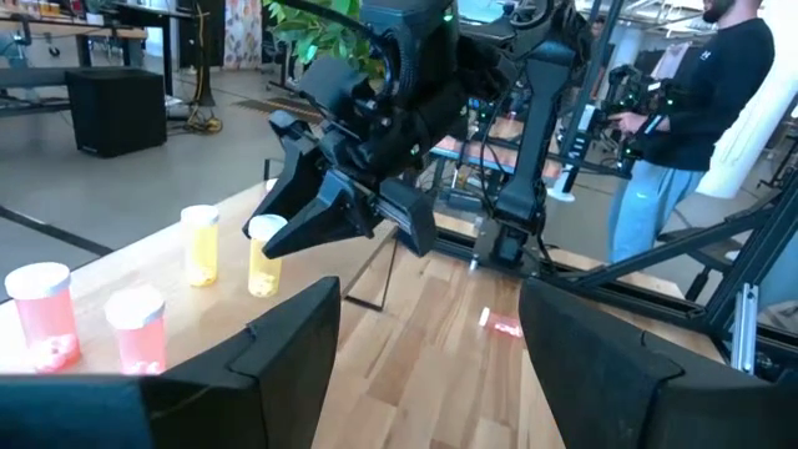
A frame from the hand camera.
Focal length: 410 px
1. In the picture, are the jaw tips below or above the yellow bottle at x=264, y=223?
below
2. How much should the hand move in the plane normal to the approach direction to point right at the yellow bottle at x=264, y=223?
11.5 cm left / 4.7 cm down
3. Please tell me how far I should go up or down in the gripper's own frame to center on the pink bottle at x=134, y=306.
5.7 cm down
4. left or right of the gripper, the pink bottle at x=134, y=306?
left
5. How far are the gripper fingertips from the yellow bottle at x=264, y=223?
23.1 cm
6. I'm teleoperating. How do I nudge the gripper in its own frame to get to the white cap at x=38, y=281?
20.7 cm left / 4.5 cm down / 9.6 cm forward
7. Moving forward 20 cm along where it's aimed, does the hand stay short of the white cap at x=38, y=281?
no
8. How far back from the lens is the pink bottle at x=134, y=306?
21.4 cm
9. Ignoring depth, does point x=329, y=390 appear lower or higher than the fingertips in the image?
lower
